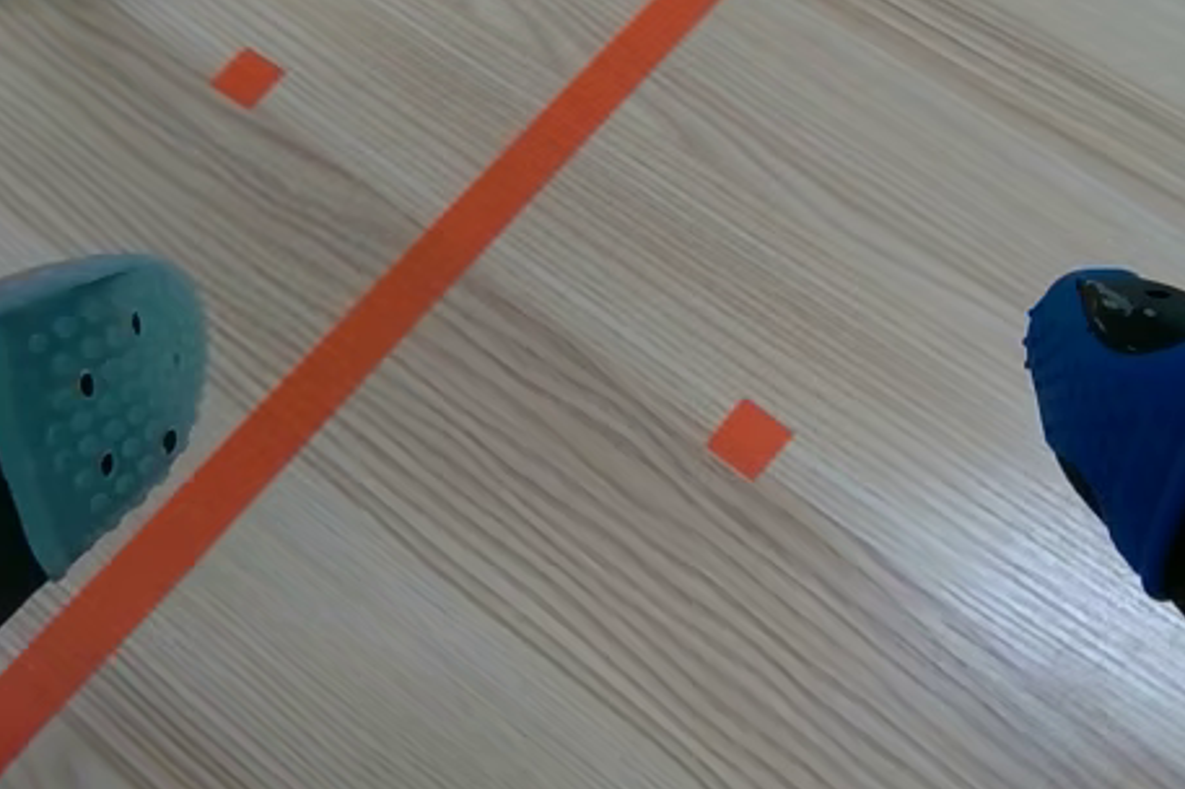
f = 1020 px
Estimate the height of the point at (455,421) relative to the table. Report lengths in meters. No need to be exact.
0.00 metres

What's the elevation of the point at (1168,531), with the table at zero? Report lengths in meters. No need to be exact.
0.21 metres

